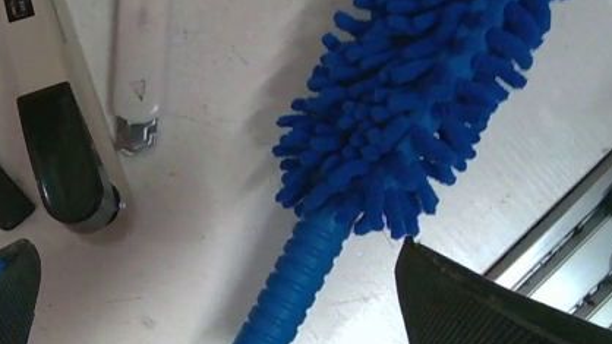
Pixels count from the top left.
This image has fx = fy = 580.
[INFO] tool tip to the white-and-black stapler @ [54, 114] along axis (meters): 0.11
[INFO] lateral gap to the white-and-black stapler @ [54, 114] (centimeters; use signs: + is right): -7
